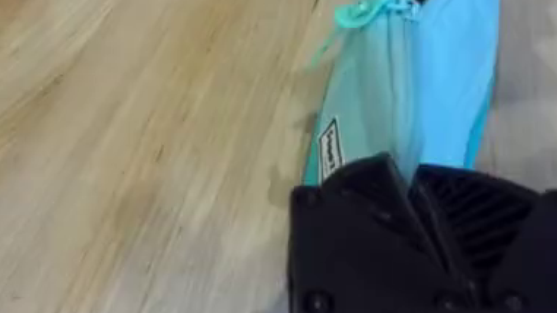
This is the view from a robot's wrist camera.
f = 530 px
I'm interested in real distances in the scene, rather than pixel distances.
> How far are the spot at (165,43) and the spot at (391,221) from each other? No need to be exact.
27 centimetres.
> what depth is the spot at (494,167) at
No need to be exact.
32 centimetres.
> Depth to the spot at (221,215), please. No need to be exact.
29 centimetres.
